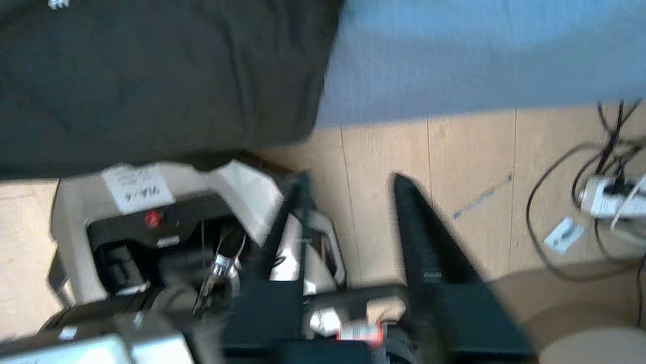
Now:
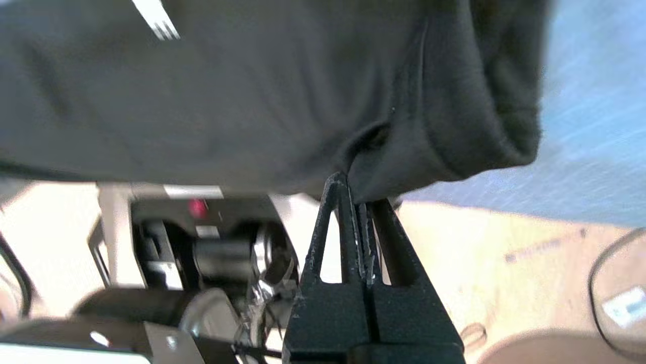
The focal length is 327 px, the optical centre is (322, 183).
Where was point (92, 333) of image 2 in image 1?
[61, 334]
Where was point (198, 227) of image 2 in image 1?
[159, 240]
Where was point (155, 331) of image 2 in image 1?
[123, 318]
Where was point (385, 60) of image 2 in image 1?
out of view
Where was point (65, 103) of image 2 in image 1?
out of view
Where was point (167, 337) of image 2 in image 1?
[135, 318]
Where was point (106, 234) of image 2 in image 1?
[67, 267]
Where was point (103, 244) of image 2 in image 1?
[65, 281]
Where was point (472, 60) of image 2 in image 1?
out of view
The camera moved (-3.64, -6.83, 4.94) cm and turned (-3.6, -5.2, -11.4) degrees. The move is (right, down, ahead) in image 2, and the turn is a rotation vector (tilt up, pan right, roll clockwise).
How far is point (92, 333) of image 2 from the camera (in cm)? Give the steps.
Same point in image 1: (61, 334)
Lens distortion: small
With the camera's turn undone = (61, 334) rotated by (3.6, 5.2, 11.4) degrees = (91, 254)
Disparity in y = 254 - 333 = -79 px
Pixels from centre = 254 - 183 = 71 px
Depth = (focal length * move down - pixels from centre * move ahead) / disparity = (327 * (-6.83) - 71 * 4.94) / (-79) = (-2233.41 - 350.74) / (-79) = -2584.15 / (-79) = 32.7 cm
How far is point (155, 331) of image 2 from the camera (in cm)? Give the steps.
Same point in image 1: (123, 318)
Lens distortion: small
With the camera's turn undone = (123, 318) rotated by (3.6, 5.2, 11.4) degrees = (146, 253)
Disparity in y = 253 - 331 = -78 px
Pixels from centre = 253 - 183 = 70 px
Depth = (focal length * move down - pixels from centre * move ahead) / disparity = (327 * (-6.83) - 70 * 4.94) / (-78) = (-2233.41 - 345.8) / (-78) = -2579.21 / (-78) = 33.1 cm
